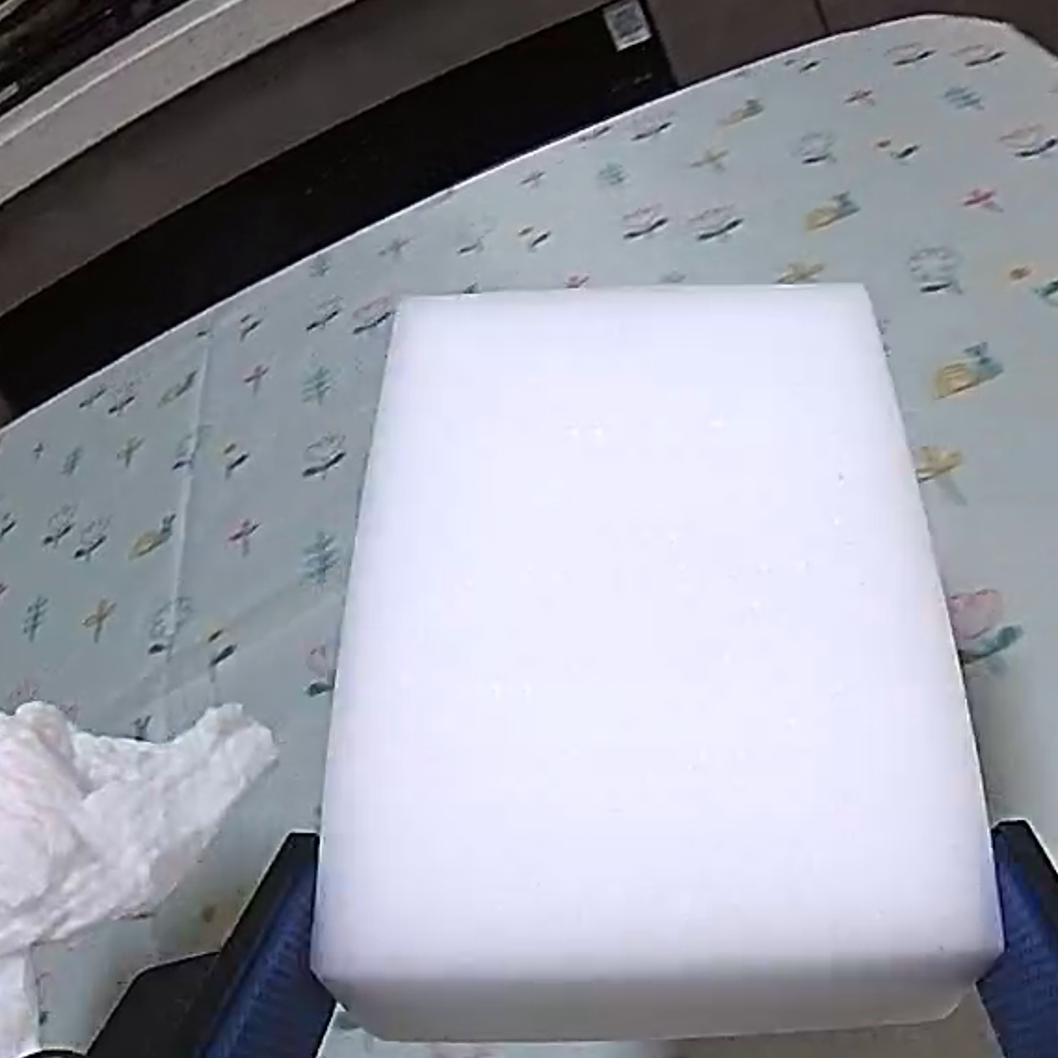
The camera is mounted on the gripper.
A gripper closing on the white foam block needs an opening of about 6.8 centimetres.
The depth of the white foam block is 12.7 centimetres.
